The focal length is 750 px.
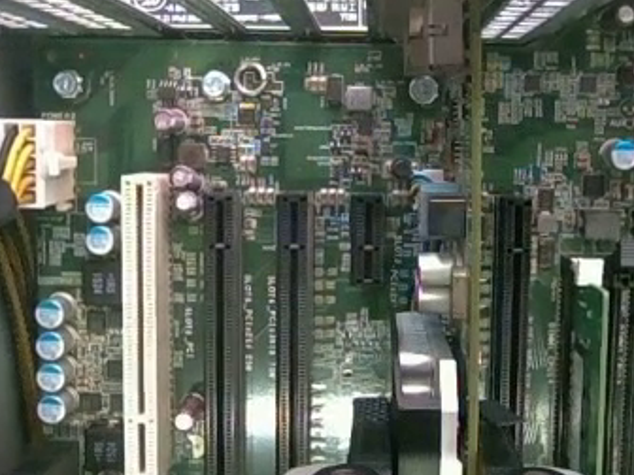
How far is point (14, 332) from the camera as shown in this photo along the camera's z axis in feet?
0.729

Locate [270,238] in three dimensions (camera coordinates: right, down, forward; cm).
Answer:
(-1.3, 0.0, 21.6)

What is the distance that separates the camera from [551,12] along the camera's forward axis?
149 mm

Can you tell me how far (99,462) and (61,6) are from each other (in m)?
0.130

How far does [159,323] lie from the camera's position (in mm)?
214

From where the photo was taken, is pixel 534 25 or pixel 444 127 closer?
pixel 534 25

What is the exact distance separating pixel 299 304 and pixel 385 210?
0.037m

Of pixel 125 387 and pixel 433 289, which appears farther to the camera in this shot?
pixel 125 387

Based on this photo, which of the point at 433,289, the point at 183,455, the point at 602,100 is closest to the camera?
the point at 433,289

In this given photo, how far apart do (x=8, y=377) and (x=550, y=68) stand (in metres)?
0.177

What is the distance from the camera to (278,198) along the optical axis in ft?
0.702

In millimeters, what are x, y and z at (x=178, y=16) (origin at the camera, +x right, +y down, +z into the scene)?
(-34, -55, 184)

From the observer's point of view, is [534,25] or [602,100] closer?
[534,25]

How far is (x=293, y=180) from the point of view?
0.701 ft

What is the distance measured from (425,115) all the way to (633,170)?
62 millimetres

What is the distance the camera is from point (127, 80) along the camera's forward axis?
214 mm

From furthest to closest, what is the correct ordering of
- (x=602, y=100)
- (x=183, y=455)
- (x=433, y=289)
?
(x=183, y=455)
(x=602, y=100)
(x=433, y=289)

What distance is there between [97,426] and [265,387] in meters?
0.050

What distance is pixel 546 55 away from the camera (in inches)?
7.97

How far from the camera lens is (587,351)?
0.197 meters

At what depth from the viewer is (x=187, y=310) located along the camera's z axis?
220 mm

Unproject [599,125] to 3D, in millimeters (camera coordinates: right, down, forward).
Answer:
(81, -32, 204)
